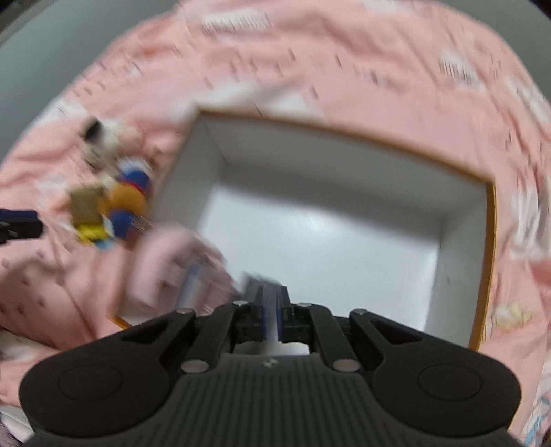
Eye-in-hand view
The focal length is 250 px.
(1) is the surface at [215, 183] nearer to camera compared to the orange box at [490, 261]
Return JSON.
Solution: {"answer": false}
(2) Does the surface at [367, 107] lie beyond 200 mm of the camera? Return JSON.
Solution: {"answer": true}
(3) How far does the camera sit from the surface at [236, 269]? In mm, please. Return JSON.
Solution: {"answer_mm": 285}
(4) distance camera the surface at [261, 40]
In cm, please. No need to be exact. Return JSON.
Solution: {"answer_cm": 47}
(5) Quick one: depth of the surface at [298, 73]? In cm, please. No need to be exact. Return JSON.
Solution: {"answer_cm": 42}
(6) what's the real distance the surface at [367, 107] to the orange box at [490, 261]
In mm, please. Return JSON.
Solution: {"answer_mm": 281}
